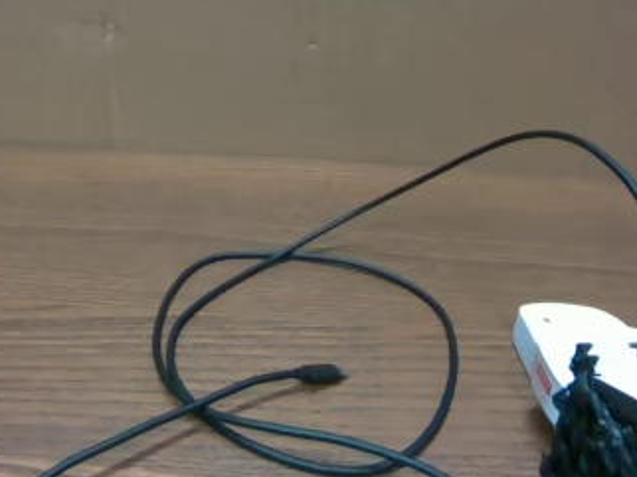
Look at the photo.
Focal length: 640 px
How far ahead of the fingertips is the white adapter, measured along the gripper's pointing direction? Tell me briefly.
Something like 224 mm.
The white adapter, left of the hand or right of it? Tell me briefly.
right
